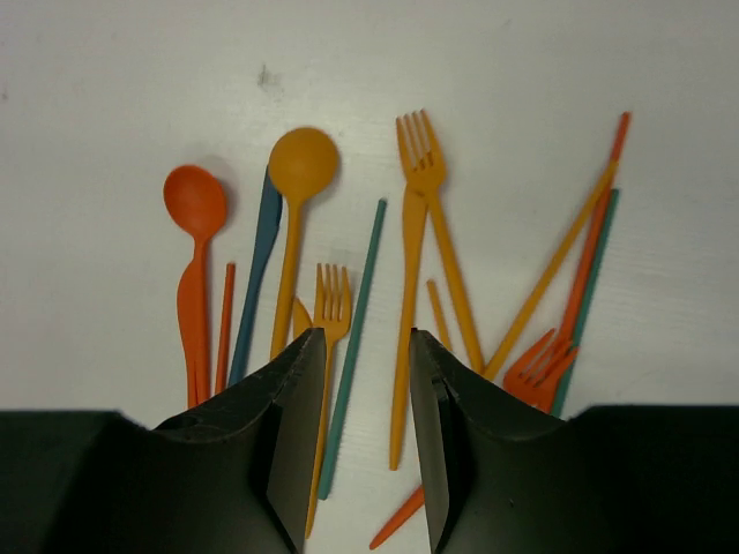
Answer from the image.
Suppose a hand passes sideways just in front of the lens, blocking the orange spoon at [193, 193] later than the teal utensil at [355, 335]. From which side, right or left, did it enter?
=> Right
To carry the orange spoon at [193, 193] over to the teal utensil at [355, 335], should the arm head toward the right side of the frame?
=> Yes
